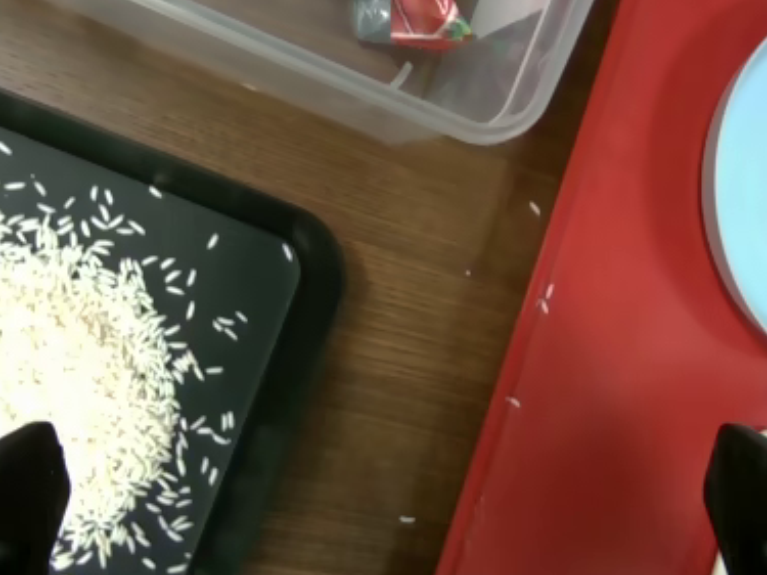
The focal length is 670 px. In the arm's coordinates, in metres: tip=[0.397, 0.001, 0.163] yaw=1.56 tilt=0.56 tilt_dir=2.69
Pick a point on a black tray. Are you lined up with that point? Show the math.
Black tray: at (293, 283)
Going straight down, the gripper lands at: (276, 326)
Error right in the image ~ 0.007 m
Error up in the image ~ 0.017 m
Image right, in the arm's axes = (cos(yaw), sin(yaw)) = (cos(1.56), sin(1.56)) = (0.011, 1.000)
Image up, in the arm's axes = (-sin(yaw), cos(yaw)) = (-1.000, 0.011)
Move = error right * image right + error up * image up = 0.007 * (0.011, 1.000) + 0.017 * (-1.000, 0.011) = (-0.017, 0.007) m
New position = tip + move = (0.397, 0.001) + (-0.017, 0.007) = (0.380, 0.008) m
Distance to move = sqrt((-0.017)**2 + 0.007**2) = 0.018 m
Lined up (within 0.02 m)? 0.018 < 0.02, so yes
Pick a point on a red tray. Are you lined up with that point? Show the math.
Red tray: at (643, 365)
Going straight down, the gripper lands at: (276, 326)
Error right in the image ~ 0.167 m
Error up in the image ~ -0.020 m
Image right, in the arm's axes = (cos(yaw), sin(yaw)) = (cos(1.56), sin(1.56)) = (0.011, 1.000)
Image up, in the arm's axes = (-sin(yaw), cos(yaw)) = (-1.000, 0.011)
Move = error right * image right + error up * image up = 0.167 * (0.011, 1.000) + (-0.020) * (-1.000, 0.011) = (0.022, 0.167) m
New position = tip + move = (0.397, 0.001) + (0.022, 0.167) = (0.419, 0.168) m
Distance to move = sqrt(0.022**2 + 0.167**2) = 0.168 m
Lined up (within 0.02 m)? 0.168 >= 0.02, so no
